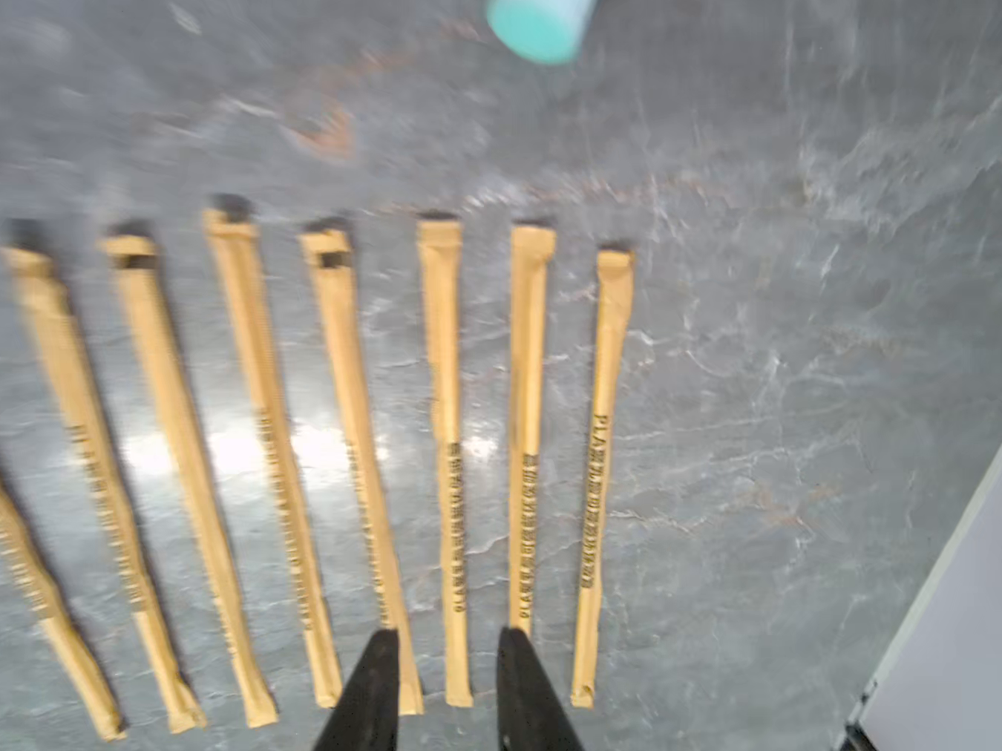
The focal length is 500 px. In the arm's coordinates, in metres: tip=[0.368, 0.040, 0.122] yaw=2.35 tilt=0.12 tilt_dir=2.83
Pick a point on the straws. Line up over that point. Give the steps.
Straws: at (526, 425)
Going straight down, the gripper lands at: (416, 397)
Error right in the image ≈ 0.045 m
Error up in the image ≈ -0.012 m
Image right, in the arm's axes = (cos(yaw), sin(yaw)) = (cos(2.35), sin(2.35)) = (-0.703, 0.711)
Image up, in the arm's axes = (-sin(yaw), cos(yaw)) = (-0.711, -0.703)
Move = error right · image right + error up · image up = 0.045 · (-0.703, 0.711) + (-0.012) · (-0.711, -0.703) = (-0.023, 0.040) m
New position = tip + move = (0.368, 0.040) + (-0.023, 0.040) = (0.345, 0.080) m
Length of the move = √((-0.023)² + 0.040²) = 0.046 m
Lined up before moving (within 0.02 m)? 0.046 ≥ 0.02, so no
